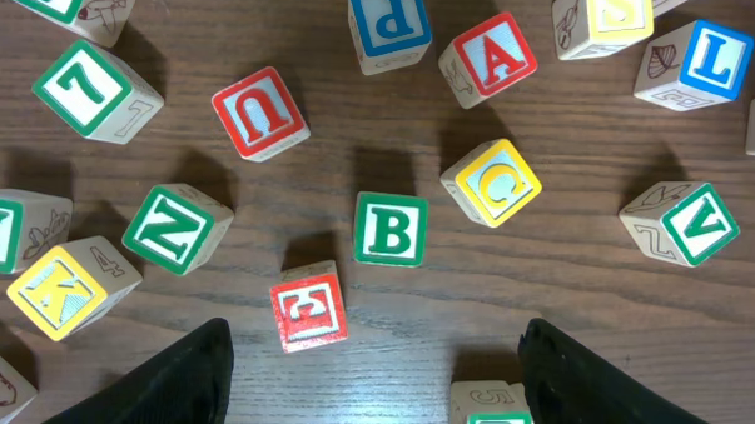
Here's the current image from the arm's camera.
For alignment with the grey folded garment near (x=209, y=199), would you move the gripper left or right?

No grey folded garment in this image.

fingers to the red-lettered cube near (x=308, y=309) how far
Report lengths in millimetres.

85 millimetres.

